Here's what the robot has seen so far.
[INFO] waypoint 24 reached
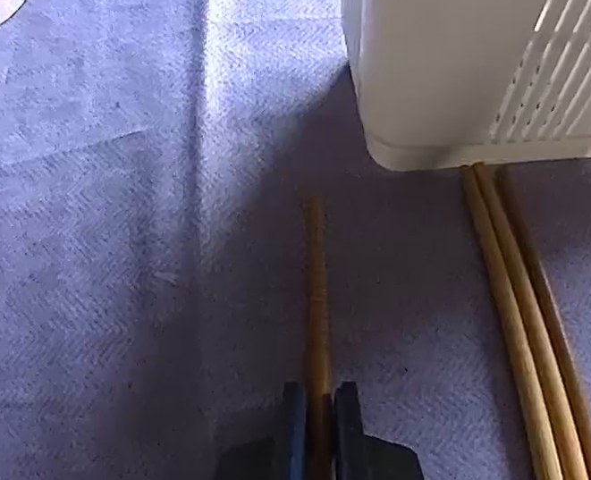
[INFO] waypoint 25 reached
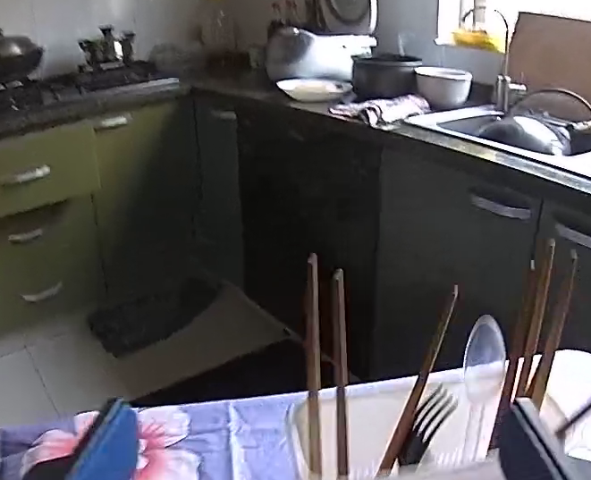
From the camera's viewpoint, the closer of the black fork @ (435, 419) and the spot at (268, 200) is the black fork @ (435, 419).
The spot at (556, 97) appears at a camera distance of 1.266 metres.
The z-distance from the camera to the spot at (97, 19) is 2.054 metres.
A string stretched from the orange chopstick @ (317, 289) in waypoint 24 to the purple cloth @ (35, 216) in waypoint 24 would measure 0.088 metres.
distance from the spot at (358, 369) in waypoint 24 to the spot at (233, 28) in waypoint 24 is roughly 0.119 metres
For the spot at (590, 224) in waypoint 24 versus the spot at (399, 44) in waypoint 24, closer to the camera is the spot at (399, 44) in waypoint 24.
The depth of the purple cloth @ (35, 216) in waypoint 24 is 0.155 metres.
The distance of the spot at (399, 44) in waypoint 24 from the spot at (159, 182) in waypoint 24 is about 0.083 metres.
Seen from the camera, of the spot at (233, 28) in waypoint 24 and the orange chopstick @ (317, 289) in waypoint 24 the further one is the spot at (233, 28) in waypoint 24.
